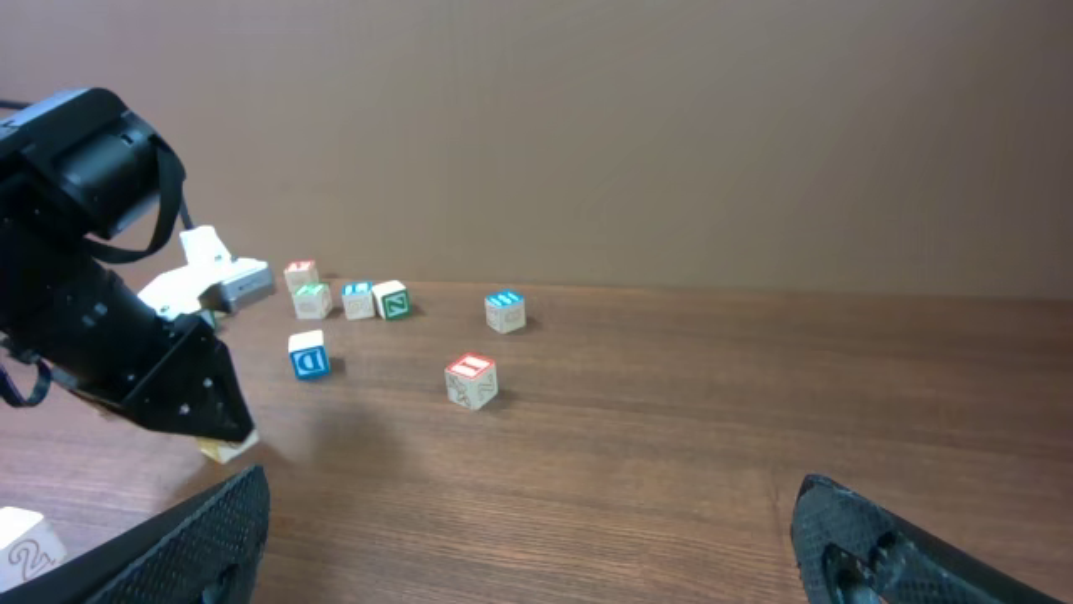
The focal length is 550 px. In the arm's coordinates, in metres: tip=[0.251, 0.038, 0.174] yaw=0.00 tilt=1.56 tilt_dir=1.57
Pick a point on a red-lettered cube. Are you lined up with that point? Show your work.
Red-lettered cube: pixel (473, 378)
Going straight down, the gripper lands: below the image
Error right in the image ≈ -0.054 m
Error up in the image ≈ 0.278 m
Image right, in the arm's axes = (cos(yaw), sin(yaw)) = (cos(0.00), sin(0.00)) = (1.000, 0.000)
Image up, in the arm's axes = (-sin(yaw), cos(yaw)) = (0.000, 1.000)
Move = error right · image right + error up · image up = -0.054 · (1.000, 0.000) + 0.278 · (0.000, 1.000) = (-0.054, 0.278) m
Goal = tip + move = (0.251, 0.038) + (-0.054, 0.278) = (0.197, 0.316) m
Distance to move = √((-0.054)² + 0.278²) = 0.283 m
Lined up (within 0.02 m)? 0.283 ≥ 0.02, so no
